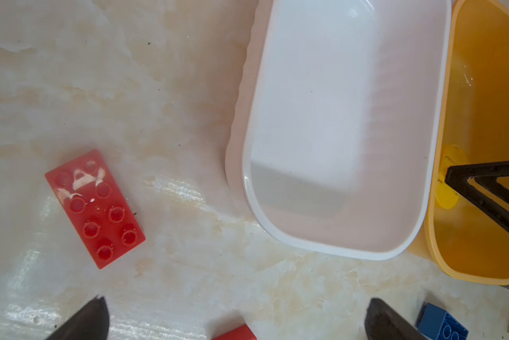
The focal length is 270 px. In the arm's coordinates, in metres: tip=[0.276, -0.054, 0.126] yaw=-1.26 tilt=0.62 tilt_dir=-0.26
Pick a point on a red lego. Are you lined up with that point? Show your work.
Red lego: at (83, 183)
Going straight down, the gripper lands at: (177, 237)
Gap right in the image: about -0.061 m
Gap up in the image: about 0.039 m
Image right, in the arm's axes = (cos(yaw), sin(yaw)) = (cos(-1.26), sin(-1.26)) = (0.306, -0.952)
Image up, in the arm's axes = (-sin(yaw), cos(yaw)) = (0.952, 0.306)
Move = gap right * image right + gap up * image up = -0.061 * (0.306, -0.952) + 0.039 * (0.952, 0.306) = (0.018, 0.070) m
Goal = tip + move = (0.276, -0.054) + (0.018, 0.070) = (0.294, 0.016) m
Length of the move = sqrt(0.018^2 + 0.070^2) = 0.072 m
Lined up (within 0.02 m)? 0.072 >= 0.02, so no
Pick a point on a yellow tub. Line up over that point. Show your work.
Yellow tub: at (493, 108)
Going straight down, the gripper lands at: (177, 237)
Gap right in the image: about 0.367 m
Gap up in the image: about 0.115 m
Image right, in the arm's axes = (cos(yaw), sin(yaw)) = (cos(-1.26), sin(-1.26)) = (0.306, -0.952)
Image up, in the arm's axes = (-sin(yaw), cos(yaw)) = (0.952, 0.306)
Move = gap right * image right + gap up * image up = 0.367 * (0.306, -0.952) + 0.115 * (0.952, 0.306) = (0.222, -0.314) m
Goal = tip + move = (0.276, -0.054) + (0.222, -0.314) = (0.498, -0.368) m
Length of the move = sqrt(0.222^2 + (-0.314)^2) = 0.385 m
Lined up already (within 0.02 m)? 0.385 >= 0.02, so no
